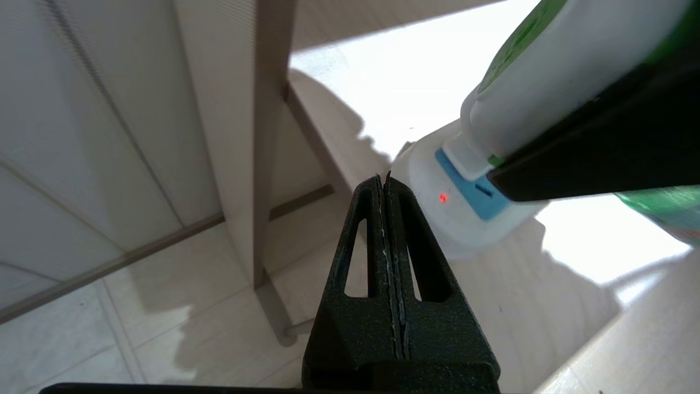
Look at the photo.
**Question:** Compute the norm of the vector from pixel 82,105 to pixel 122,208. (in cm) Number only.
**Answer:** 26

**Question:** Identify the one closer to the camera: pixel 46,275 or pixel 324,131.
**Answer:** pixel 324,131

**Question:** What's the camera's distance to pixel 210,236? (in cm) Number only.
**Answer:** 89

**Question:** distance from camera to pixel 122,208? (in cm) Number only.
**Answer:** 61

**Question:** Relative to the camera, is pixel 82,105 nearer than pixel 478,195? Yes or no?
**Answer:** No.

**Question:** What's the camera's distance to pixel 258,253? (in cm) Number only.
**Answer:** 60

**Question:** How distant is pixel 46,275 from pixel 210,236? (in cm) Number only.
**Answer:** 33

